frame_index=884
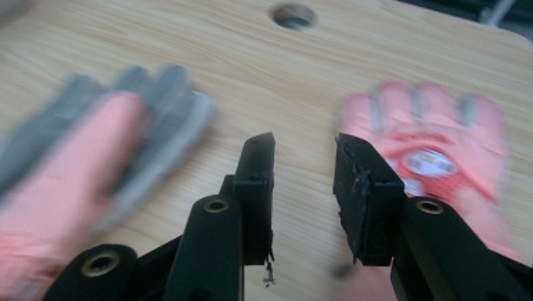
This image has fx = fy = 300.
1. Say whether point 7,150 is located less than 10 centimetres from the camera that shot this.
No.
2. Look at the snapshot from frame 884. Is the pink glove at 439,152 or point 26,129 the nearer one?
The pink glove at 439,152.
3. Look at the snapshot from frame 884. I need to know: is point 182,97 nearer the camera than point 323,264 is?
No.
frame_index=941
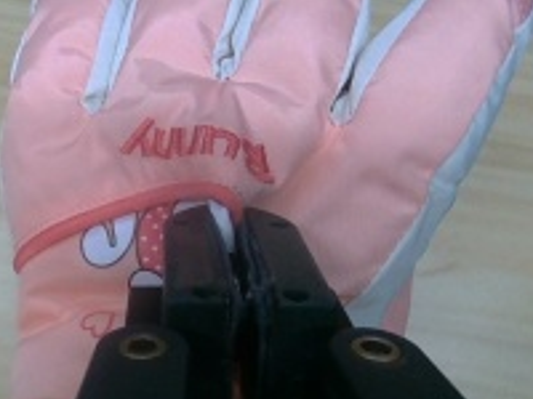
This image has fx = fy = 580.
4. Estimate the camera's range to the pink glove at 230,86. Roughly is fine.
12 centimetres.
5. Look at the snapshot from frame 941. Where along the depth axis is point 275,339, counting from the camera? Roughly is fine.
8 centimetres.
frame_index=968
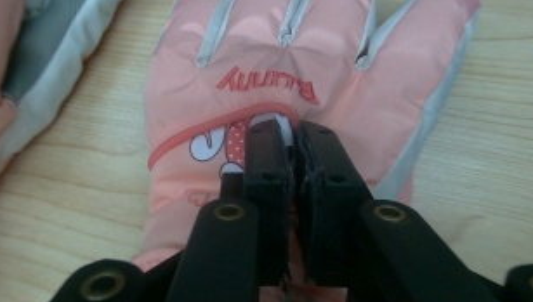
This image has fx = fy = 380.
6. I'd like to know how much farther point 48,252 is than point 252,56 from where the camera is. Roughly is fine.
2 centimetres.
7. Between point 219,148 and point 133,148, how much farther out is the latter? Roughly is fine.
5 centimetres.
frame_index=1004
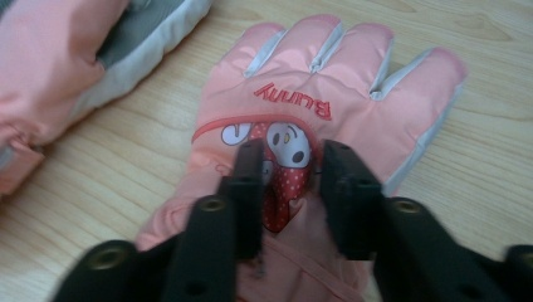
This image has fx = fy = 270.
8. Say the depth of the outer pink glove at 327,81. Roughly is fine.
12 centimetres.
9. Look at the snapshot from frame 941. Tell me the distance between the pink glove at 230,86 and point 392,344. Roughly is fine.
7 centimetres.
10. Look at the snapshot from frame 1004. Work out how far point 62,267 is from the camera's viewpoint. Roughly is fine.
12 centimetres.
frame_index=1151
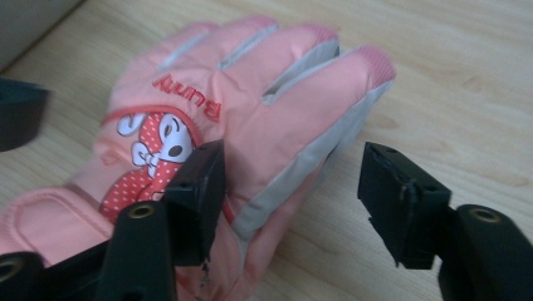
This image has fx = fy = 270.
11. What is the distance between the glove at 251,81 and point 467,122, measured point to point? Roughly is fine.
17 centimetres.
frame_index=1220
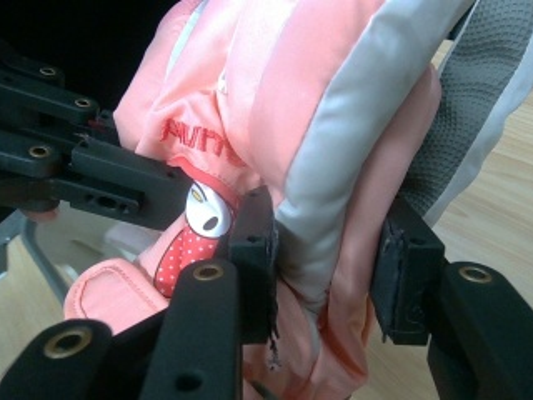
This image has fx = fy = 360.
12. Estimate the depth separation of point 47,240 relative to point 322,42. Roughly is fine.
26 centimetres.
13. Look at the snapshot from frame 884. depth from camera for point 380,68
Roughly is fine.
28 centimetres.
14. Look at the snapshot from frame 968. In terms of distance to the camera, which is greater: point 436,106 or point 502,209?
Point 502,209.
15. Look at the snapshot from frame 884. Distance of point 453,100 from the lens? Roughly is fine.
21 centimetres.
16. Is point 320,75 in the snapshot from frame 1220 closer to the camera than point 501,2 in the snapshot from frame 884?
Yes.
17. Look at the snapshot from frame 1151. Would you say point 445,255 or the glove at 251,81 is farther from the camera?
The glove at 251,81.
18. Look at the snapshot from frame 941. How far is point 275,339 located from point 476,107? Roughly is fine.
8 centimetres.
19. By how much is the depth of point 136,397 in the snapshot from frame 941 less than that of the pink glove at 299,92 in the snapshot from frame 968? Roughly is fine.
5 centimetres.
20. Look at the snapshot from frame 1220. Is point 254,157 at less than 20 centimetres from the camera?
Yes.
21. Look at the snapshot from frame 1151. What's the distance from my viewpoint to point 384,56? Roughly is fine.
10 centimetres.
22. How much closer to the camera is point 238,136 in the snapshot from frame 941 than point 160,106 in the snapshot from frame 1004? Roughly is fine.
4 centimetres.
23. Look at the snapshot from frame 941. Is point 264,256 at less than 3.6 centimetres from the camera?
No.
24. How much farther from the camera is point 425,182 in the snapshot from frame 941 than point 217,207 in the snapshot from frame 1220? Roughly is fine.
3 centimetres.
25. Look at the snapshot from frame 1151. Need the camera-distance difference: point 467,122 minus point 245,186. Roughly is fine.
10 centimetres.
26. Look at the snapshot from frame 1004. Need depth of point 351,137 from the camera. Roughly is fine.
11 centimetres.
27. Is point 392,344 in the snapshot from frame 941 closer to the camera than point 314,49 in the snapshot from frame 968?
Yes.
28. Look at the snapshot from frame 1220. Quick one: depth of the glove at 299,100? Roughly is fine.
7 centimetres.
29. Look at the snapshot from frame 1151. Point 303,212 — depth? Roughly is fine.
16 centimetres.
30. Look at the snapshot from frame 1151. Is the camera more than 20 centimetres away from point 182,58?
No.
